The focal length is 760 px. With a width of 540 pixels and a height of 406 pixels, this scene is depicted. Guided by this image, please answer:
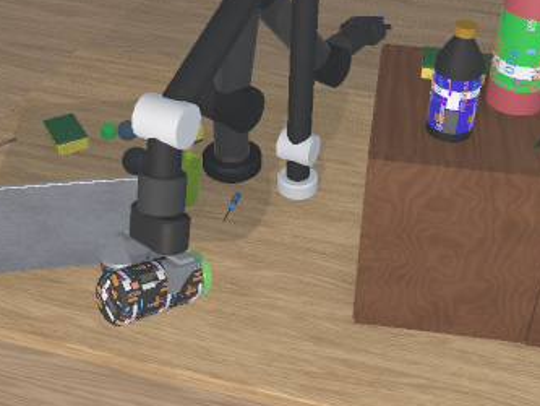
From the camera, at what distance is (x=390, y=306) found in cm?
119.1

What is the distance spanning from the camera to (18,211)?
1212 millimetres

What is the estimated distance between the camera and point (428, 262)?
1119mm

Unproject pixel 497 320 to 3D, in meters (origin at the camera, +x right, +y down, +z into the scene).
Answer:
(0.355, 0.184, 1.171)

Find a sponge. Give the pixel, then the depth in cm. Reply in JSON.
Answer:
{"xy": [65, 133], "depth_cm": 158.4}

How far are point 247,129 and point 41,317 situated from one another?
0.498m

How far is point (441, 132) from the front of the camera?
104.6cm

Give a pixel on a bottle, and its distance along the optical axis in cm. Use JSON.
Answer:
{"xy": [456, 85], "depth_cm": 99.3}

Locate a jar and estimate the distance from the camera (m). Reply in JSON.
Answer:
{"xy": [146, 289], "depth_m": 1.014}

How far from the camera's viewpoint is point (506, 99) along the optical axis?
3.601ft

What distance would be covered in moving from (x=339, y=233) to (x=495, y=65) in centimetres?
44.9

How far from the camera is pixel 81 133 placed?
158.4 centimetres

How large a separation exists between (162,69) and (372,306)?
928 millimetres

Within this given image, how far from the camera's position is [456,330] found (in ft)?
3.936

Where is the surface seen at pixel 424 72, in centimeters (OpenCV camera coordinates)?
(24.6, -20.8, 118.1)

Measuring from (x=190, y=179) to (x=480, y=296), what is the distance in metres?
0.567

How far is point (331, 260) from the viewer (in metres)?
1.340
